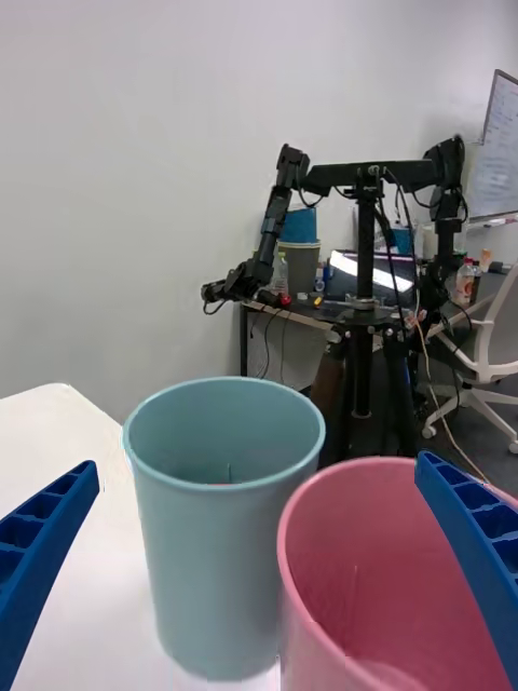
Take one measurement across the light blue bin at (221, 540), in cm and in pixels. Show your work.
Real size ≈ 26.3 cm
Edges: (175, 659), (236, 377)
Size in pixels = √((236 - 175)² + (659 - 377)²) = 289 px
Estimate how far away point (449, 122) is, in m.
2.908
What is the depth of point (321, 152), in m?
2.044
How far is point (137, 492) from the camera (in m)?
0.329
